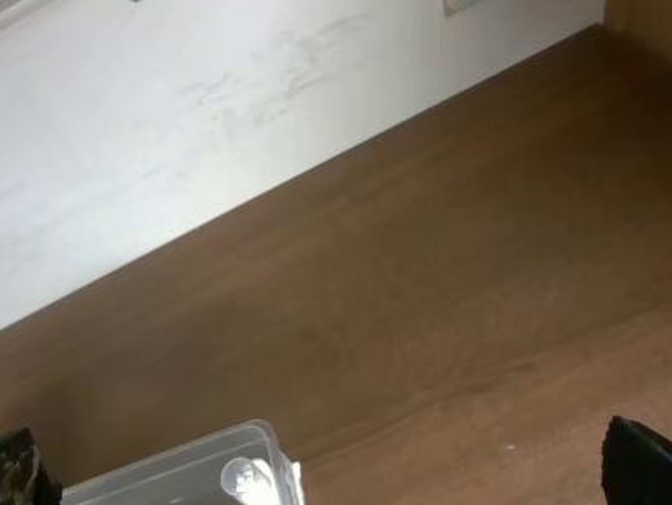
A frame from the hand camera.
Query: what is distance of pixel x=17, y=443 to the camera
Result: around 8.1 centimeters
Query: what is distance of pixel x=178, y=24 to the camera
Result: around 60.2 centimeters
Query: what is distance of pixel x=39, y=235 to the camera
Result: around 72.0 centimeters
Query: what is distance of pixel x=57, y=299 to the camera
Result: around 81.0 centimeters
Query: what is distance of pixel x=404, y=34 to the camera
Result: around 72.0 centimeters
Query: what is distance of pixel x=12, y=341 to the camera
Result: around 78.5 centimeters
